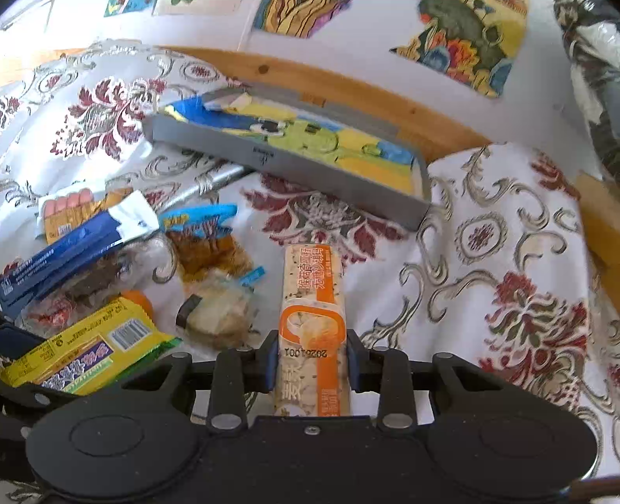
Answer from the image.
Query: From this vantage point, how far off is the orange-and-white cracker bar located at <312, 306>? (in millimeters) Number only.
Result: 139
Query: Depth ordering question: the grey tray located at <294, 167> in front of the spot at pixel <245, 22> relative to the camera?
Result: yep
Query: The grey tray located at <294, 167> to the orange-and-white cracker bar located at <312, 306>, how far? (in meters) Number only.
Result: 0.193
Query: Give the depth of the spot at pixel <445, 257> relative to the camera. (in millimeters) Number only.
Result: 273
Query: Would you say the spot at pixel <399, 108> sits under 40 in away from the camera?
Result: yep
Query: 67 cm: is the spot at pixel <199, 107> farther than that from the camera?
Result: nope
